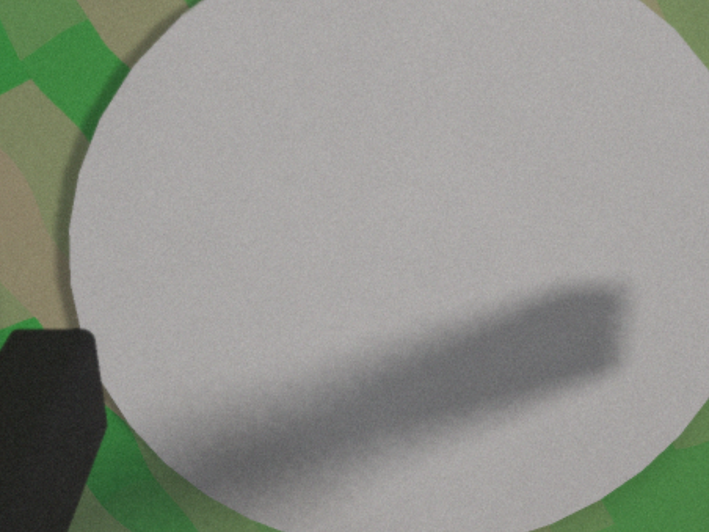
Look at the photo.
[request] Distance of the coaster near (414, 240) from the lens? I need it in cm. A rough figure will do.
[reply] 13
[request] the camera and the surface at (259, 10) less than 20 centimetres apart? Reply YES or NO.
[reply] YES.
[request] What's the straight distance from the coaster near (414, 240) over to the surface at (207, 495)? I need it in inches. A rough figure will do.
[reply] 2
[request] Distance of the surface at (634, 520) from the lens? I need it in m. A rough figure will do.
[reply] 0.15
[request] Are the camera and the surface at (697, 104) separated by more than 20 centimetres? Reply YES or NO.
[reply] NO.
